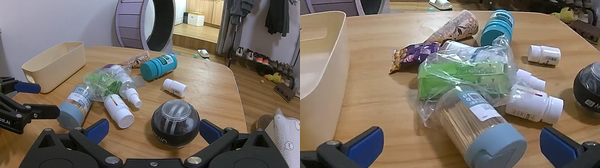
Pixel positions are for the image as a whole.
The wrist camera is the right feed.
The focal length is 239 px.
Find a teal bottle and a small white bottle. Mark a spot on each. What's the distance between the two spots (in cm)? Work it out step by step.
Teal bottle: at (497, 27), depth ~ 33.6 cm
Small white bottle: at (544, 53), depth ~ 33.3 cm
Gap across the image ~ 7.8 cm
Depth gap = 33.6 - 33.3 = 0.3 cm
Total distance = sqrt(gap across the image**2 + depth gap**2) = sqrt(7.8**2 + 0.3**2) = 7.8 cm
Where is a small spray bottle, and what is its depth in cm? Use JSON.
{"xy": [531, 78], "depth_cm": 26.7}
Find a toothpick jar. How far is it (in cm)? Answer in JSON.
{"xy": [481, 139], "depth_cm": 16.8}
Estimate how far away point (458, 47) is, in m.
0.288
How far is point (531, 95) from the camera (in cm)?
23.5
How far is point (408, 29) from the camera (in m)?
0.402
